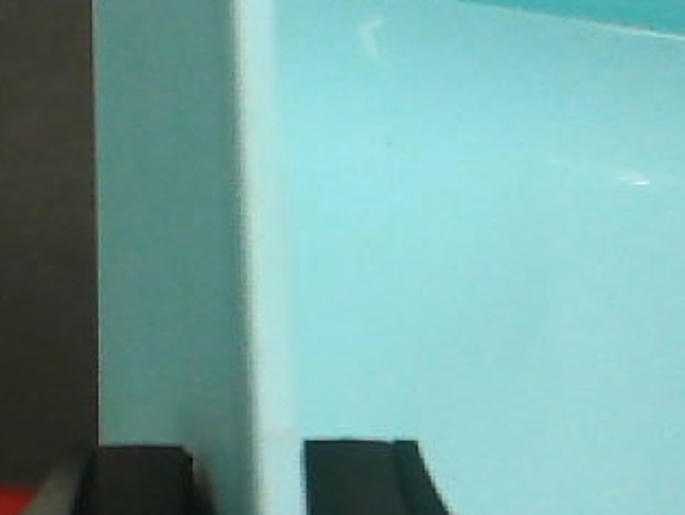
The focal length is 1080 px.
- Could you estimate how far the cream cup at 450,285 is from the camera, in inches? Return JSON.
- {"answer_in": null}
- how far is it the surface at 204,73 to the surface at 587,362
Report lengths in inches. Return JSON.
- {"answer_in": 5.1}
- Which is more close to camera, the surface at 541,443 or the surface at 169,14? Return JSON.
- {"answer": "surface at 169,14"}
